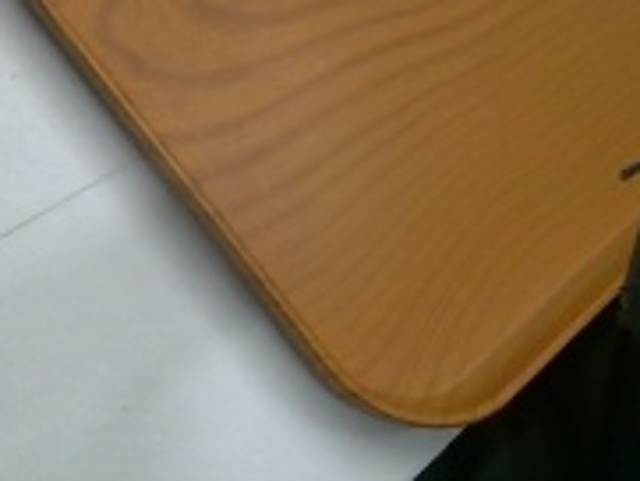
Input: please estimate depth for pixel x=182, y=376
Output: around 7.2 in
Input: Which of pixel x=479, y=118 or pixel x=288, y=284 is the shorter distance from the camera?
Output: pixel x=288, y=284
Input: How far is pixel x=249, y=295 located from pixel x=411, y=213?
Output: around 2.2 in
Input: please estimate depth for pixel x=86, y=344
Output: around 7.0 in
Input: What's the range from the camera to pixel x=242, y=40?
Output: around 8.9 in
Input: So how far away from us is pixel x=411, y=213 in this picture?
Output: around 8.8 in
